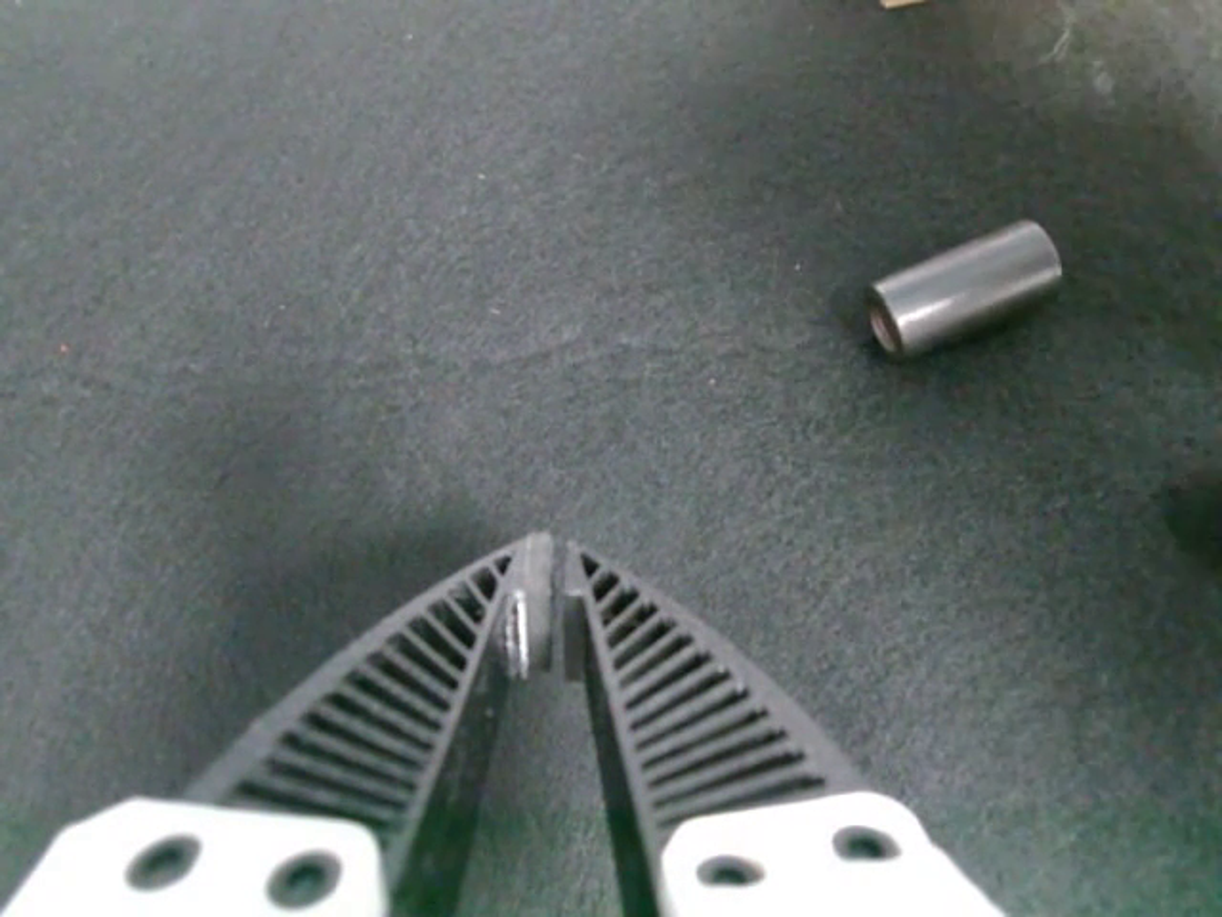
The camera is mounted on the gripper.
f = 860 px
Q: Depth to the loose sleeve, please. Round it. Reply in plain English.
A: 7 inches from the camera.
Q: For a 1.6 inches opening, is the loose sleeve narrow enough? Answer yes or no.
A: yes
